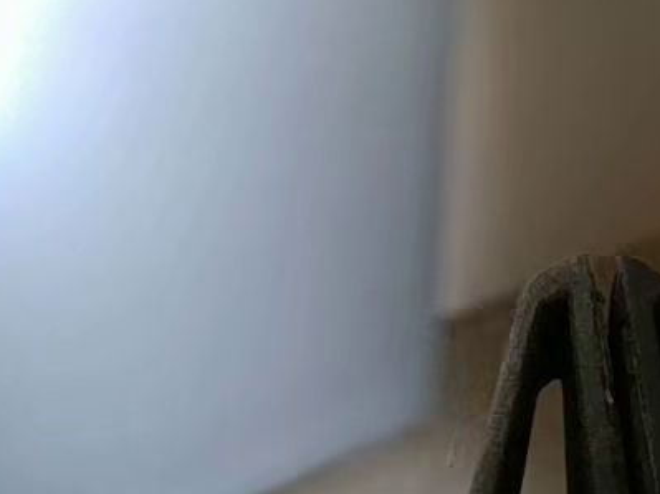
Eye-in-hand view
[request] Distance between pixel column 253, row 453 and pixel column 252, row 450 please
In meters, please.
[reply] 0.006m
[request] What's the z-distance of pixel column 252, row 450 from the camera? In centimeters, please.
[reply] 113.9cm
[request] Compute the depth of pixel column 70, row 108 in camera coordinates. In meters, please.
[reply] 0.823m
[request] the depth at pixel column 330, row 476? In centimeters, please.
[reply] 124.0cm
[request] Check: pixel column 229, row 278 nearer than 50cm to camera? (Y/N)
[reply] N
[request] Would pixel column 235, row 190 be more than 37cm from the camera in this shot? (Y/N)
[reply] Y
